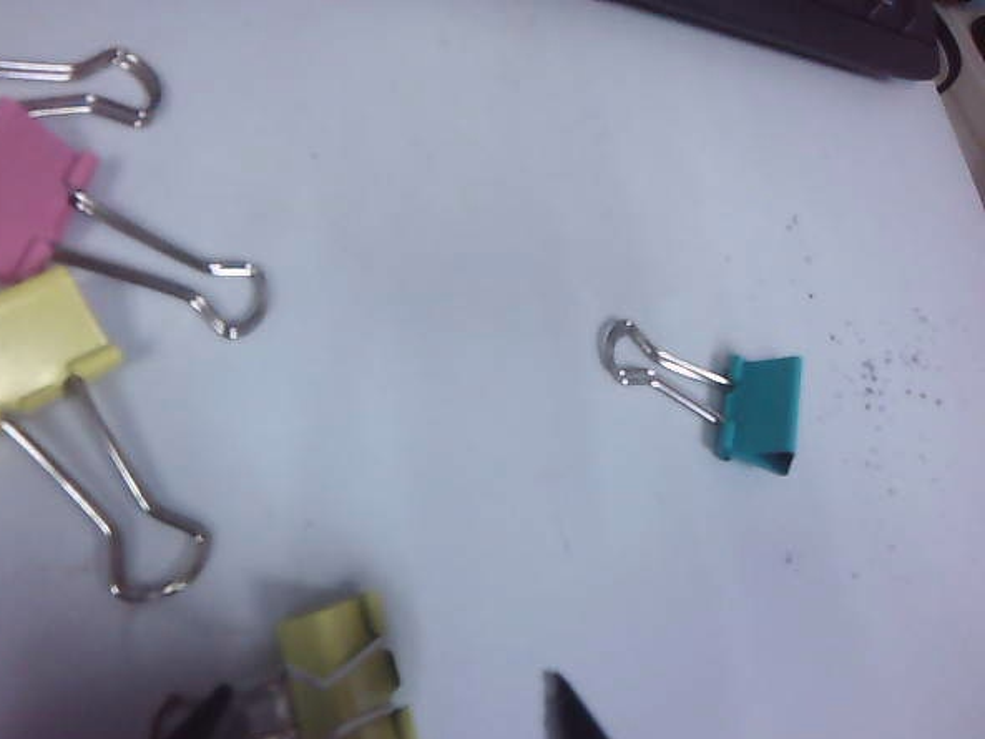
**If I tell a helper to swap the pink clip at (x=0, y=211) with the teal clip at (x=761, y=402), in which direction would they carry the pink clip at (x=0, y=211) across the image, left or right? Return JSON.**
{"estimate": "right"}

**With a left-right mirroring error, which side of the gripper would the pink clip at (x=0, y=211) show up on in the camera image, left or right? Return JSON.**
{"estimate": "right"}

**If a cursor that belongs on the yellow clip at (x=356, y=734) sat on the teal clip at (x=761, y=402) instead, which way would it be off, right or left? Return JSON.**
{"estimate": "right"}

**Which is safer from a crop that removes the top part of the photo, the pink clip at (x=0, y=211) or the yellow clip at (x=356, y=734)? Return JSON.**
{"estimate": "the yellow clip"}

